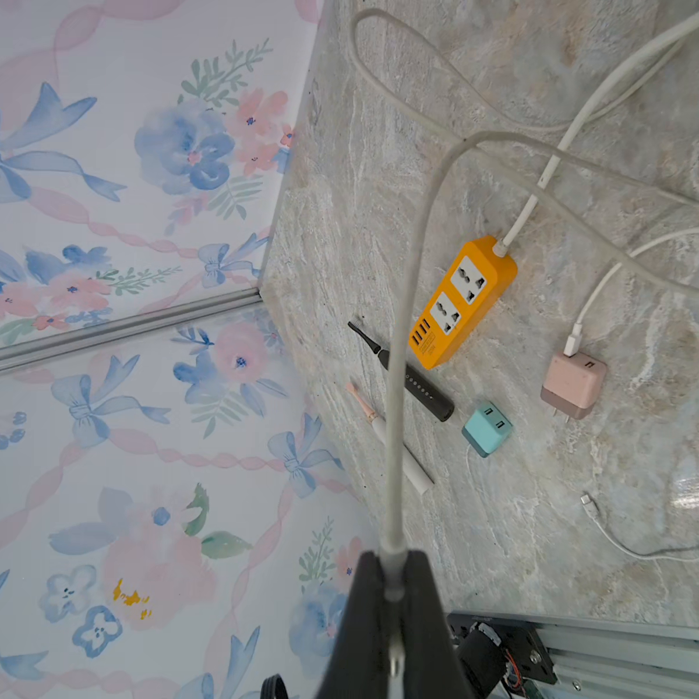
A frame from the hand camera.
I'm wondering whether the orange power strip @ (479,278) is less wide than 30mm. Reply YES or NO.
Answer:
NO
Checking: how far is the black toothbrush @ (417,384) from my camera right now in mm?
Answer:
517
